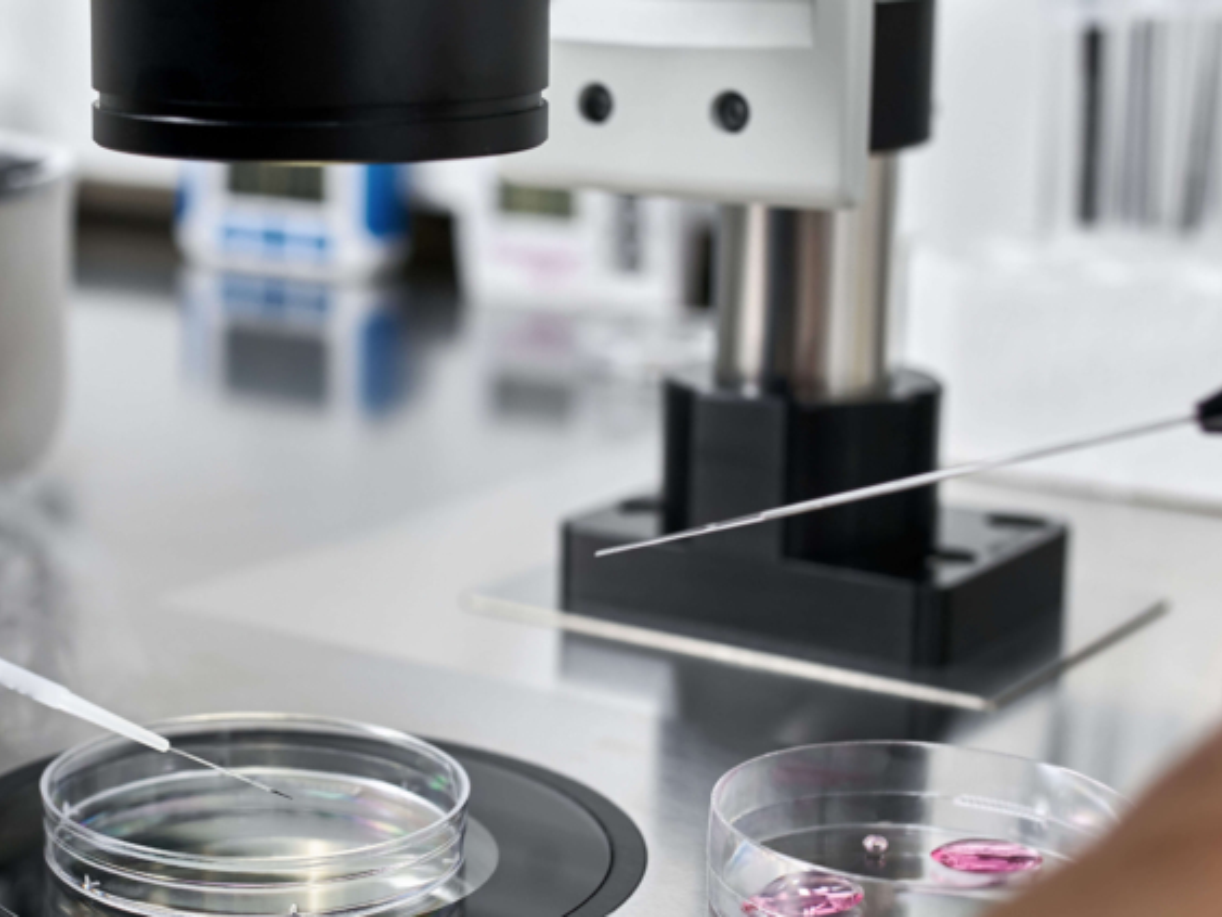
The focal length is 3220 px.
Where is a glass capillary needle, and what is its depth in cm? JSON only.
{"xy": [904, 482], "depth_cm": 47.4}
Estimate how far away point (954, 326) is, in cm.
77.8
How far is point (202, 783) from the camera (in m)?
0.54
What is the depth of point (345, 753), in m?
0.54
